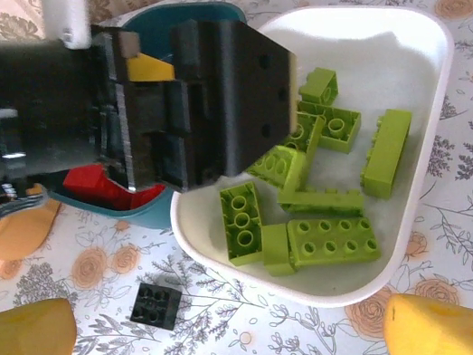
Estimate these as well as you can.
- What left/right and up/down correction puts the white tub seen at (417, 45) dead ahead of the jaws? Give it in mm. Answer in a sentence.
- The horizontal and vertical correction to target the white tub is 158 mm right and 51 mm up.
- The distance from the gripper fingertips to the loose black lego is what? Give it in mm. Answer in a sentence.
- The gap between the jaw tips and the loose black lego is about 211 mm.
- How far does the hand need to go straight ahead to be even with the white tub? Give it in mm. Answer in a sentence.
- The white tub lies ahead of the gripper tips, along the gripper axis, by 235 mm.
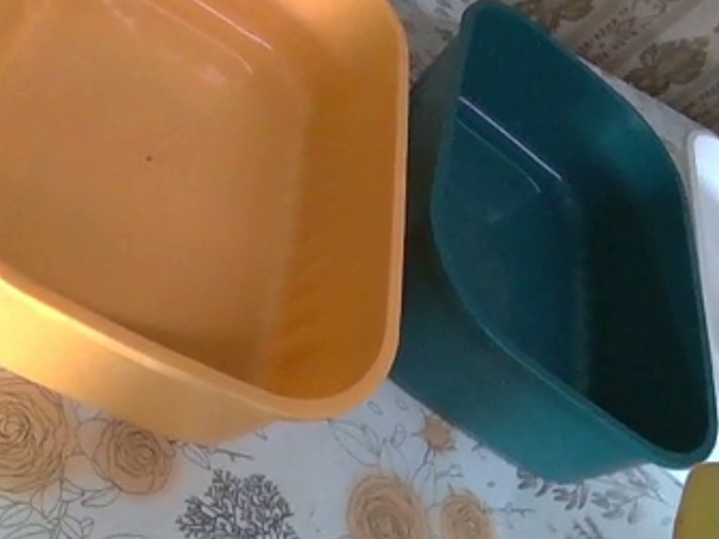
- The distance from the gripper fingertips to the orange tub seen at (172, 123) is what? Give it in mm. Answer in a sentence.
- The gap between the jaw tips and the orange tub is about 275 mm.
